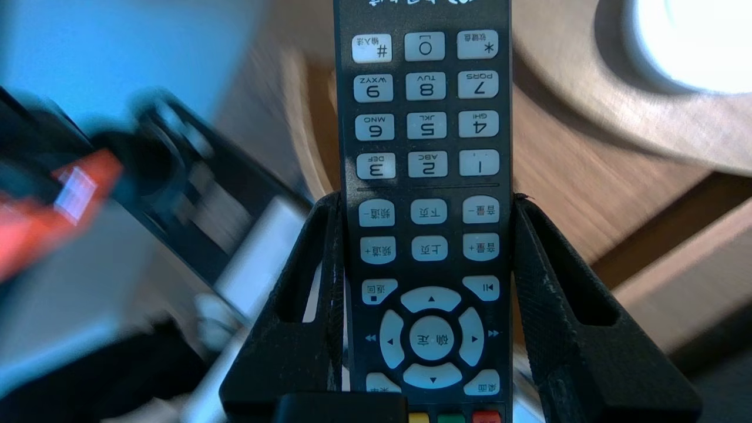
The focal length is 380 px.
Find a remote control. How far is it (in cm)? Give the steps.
Position in the image: (445, 288)
Endpoints: (346, 212), (510, 210)
Apparent size = sqrt((510 - 346)**2 + (212 - 210)**2) = 164 px
Real size ~ 4.4 cm
Distance = focal length * real size / apparent size = 380 * 4.4 / 164 = 10.2 cm
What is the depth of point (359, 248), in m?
0.10
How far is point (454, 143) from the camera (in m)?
0.10
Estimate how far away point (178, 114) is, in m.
0.47
